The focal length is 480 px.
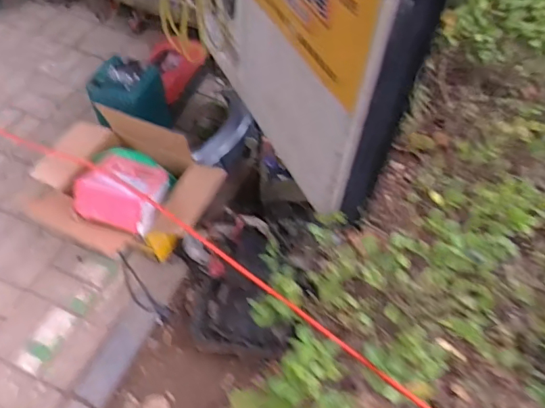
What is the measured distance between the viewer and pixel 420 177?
1.669 metres

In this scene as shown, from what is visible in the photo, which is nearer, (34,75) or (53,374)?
(53,374)

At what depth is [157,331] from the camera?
4.556 feet

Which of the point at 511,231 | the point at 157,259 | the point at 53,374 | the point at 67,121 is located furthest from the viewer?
the point at 67,121

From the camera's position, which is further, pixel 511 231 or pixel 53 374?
pixel 53 374

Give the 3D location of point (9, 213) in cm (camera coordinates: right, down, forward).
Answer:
(-83.9, 2.9, 152.2)

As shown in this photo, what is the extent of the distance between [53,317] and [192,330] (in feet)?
1.308

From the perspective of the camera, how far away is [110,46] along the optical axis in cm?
199.7

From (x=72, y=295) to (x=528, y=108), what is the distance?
142.7 cm

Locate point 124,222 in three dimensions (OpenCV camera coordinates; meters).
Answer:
(-0.389, 0.049, 1.254)

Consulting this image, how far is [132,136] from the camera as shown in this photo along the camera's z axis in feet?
4.856

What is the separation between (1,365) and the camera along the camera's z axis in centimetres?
129.2

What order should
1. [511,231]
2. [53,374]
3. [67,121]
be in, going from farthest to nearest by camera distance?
1. [67,121]
2. [53,374]
3. [511,231]

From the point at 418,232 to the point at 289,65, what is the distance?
494 millimetres

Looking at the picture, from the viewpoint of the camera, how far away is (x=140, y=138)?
147.6 centimetres

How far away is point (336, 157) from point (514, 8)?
2.924 feet

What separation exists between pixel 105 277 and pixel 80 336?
7.27 inches

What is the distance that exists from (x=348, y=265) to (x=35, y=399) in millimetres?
898

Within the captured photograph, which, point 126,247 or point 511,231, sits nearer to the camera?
point 511,231

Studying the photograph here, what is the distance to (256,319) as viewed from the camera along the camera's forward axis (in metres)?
1.079

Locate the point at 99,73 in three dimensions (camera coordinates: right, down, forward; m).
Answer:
(-0.534, -0.401, 1.471)

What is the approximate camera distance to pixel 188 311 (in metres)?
1.413

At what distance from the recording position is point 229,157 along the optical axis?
1.592 metres
